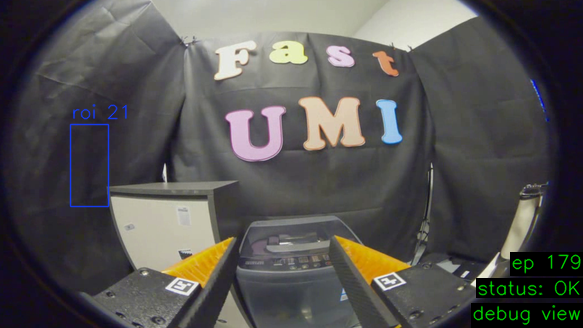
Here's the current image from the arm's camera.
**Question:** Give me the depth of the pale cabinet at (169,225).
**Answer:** approx. 34.6 cm

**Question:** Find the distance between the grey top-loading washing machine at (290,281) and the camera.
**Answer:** approx. 37.2 cm

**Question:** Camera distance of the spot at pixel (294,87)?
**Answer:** approx. 87.3 cm

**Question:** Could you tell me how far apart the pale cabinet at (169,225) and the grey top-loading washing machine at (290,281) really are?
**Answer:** approx. 33.8 cm

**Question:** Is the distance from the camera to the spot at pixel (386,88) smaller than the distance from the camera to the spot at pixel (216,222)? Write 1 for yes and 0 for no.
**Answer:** 0

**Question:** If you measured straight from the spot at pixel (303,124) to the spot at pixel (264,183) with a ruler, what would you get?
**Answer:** approx. 37.9 cm

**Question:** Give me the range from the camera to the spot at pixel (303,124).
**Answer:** approx. 87.1 cm

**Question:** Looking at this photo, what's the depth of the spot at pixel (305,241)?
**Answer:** approx. 52.7 cm

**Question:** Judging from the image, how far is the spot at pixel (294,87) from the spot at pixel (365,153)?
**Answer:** approx. 53.8 cm

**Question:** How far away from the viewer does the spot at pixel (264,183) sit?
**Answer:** approx. 87.7 cm

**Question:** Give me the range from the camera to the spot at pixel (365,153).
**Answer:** approx. 89.6 cm

